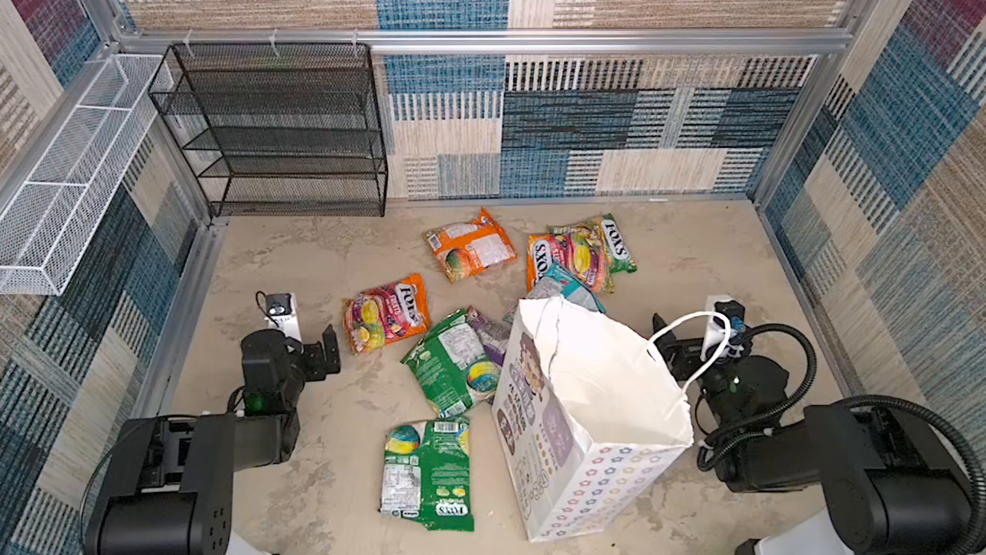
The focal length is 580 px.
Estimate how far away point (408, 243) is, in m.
1.172
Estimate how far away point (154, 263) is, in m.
1.076
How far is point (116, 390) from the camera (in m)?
0.945
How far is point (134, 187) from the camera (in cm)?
101.7
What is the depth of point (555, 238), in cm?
111.3
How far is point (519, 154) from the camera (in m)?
1.205
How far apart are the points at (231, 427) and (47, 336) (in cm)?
46.4
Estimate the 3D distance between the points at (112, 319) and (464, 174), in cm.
70.2
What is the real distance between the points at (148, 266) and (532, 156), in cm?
76.5
